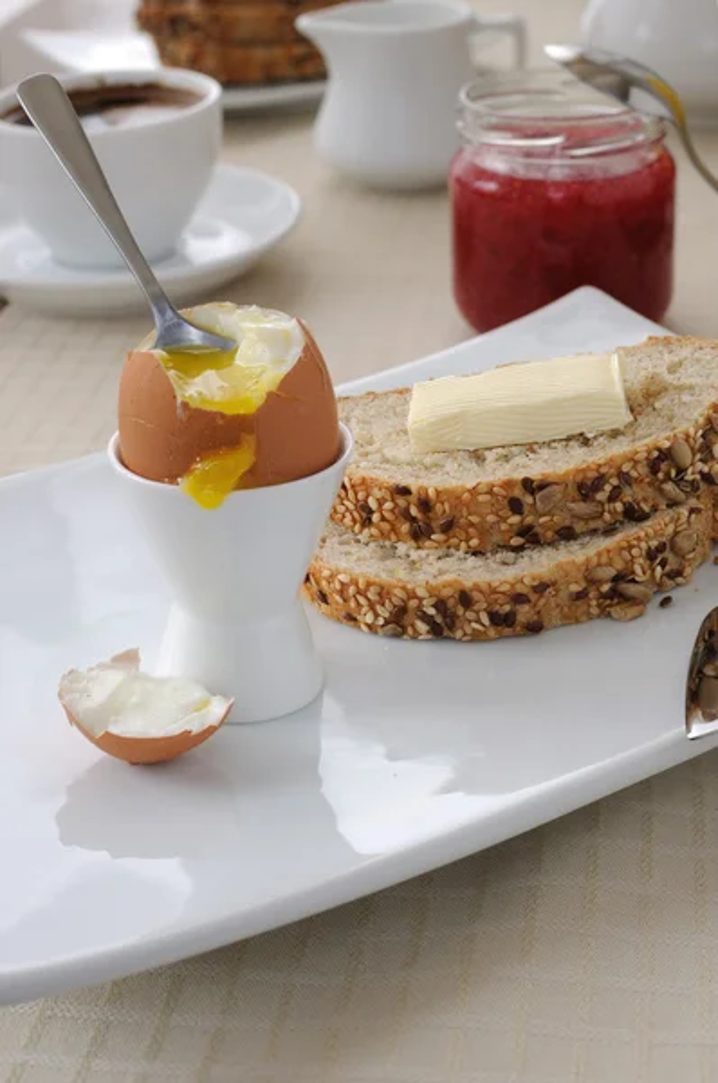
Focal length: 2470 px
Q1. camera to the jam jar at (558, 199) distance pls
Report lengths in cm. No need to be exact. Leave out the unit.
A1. 72

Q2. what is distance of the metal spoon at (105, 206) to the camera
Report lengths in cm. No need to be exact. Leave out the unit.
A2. 54

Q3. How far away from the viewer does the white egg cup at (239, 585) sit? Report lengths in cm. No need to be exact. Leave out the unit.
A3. 52

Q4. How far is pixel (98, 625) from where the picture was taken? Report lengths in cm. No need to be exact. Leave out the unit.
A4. 57

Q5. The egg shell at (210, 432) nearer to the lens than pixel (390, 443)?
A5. Yes

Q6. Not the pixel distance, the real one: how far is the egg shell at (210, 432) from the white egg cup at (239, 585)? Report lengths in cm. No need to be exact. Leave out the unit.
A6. 4

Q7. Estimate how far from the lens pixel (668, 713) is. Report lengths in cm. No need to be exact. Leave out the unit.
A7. 52

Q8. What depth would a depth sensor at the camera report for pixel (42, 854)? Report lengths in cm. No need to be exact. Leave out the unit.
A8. 49

